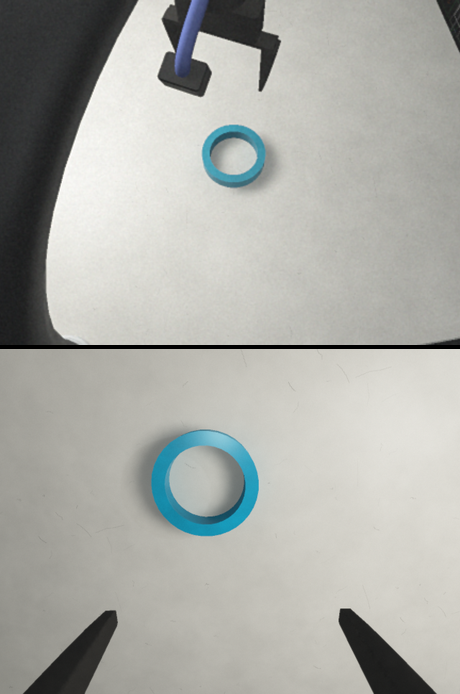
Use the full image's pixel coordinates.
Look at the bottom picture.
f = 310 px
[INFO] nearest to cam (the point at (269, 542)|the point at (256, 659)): The point at (269, 542).
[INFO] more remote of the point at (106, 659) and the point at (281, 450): The point at (106, 659).
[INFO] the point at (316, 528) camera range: 33.0cm.
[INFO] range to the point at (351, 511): 32.4cm.
